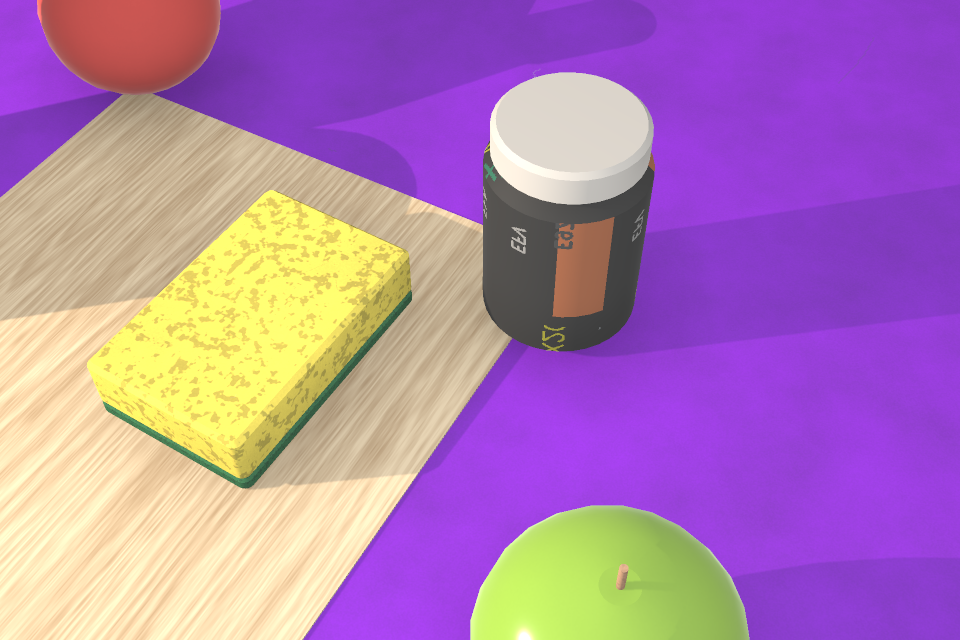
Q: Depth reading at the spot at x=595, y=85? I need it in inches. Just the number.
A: 16.1
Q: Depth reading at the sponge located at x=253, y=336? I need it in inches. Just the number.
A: 16.6
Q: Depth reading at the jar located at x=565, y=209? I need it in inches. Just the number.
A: 15.4
